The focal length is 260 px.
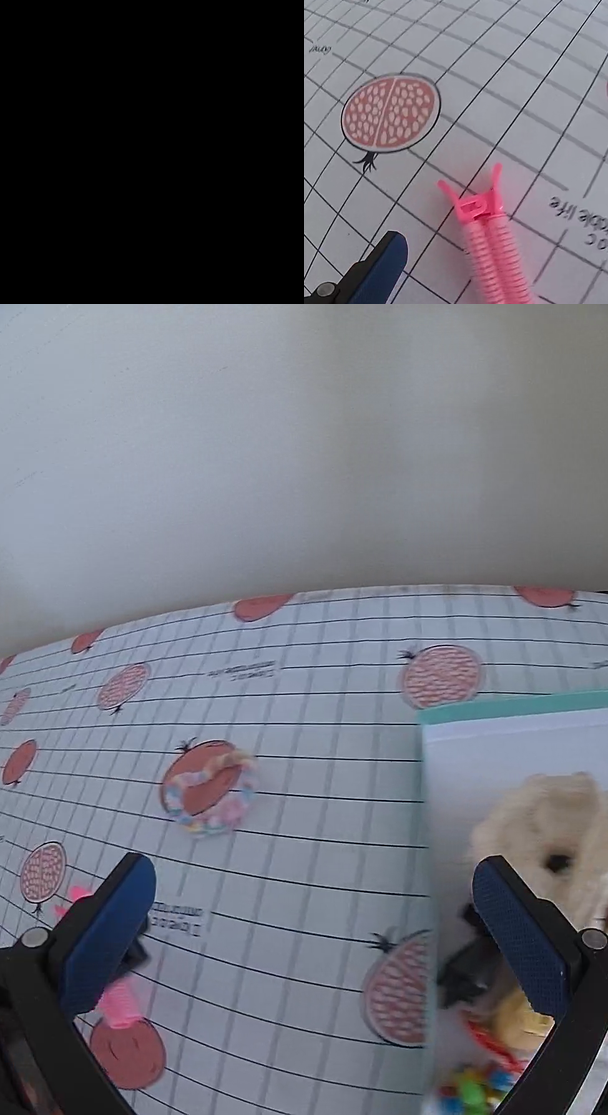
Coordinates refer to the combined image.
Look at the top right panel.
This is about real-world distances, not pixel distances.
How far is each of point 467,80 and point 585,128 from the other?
0.081m

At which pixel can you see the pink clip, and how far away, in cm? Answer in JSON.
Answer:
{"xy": [502, 276], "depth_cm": 10.6}

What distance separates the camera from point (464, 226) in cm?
11.6

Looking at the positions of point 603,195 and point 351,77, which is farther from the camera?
point 351,77

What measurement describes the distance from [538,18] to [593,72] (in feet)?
0.212

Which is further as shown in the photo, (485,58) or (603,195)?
(485,58)

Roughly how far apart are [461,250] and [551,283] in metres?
0.050

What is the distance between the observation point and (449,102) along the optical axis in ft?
0.529

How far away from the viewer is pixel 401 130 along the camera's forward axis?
0.159 meters

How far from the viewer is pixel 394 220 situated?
0.461 ft

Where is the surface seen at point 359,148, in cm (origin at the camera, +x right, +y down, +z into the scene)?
(-6.3, -0.2, 16.0)

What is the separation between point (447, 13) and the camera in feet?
0.632

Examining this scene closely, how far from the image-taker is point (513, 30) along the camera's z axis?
0.177m

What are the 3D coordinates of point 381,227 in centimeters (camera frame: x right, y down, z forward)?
(-4.4, 4.2, 14.0)

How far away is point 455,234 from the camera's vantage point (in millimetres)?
133

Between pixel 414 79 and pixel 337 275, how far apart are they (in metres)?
0.134

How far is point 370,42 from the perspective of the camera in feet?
0.633

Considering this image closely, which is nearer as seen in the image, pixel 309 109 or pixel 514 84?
pixel 514 84
